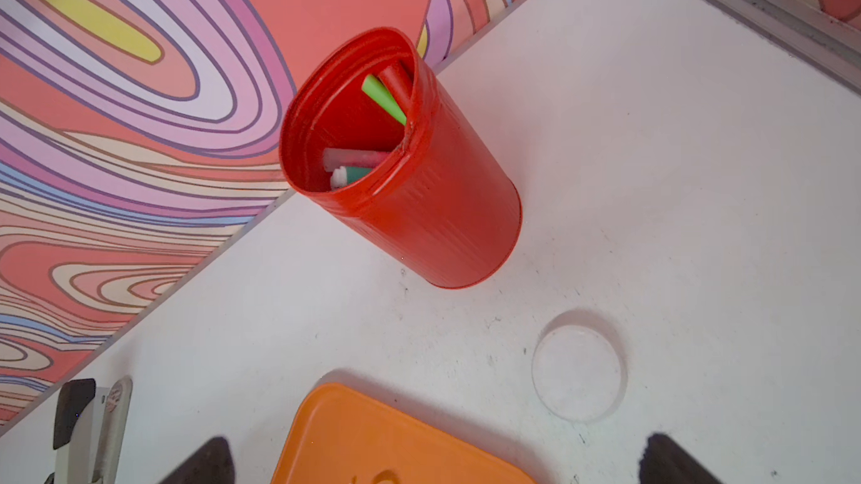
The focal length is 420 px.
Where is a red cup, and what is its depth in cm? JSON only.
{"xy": [433, 206], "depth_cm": 24.9}
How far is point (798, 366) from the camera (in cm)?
21.9
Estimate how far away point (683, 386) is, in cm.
23.9
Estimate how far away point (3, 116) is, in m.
0.392
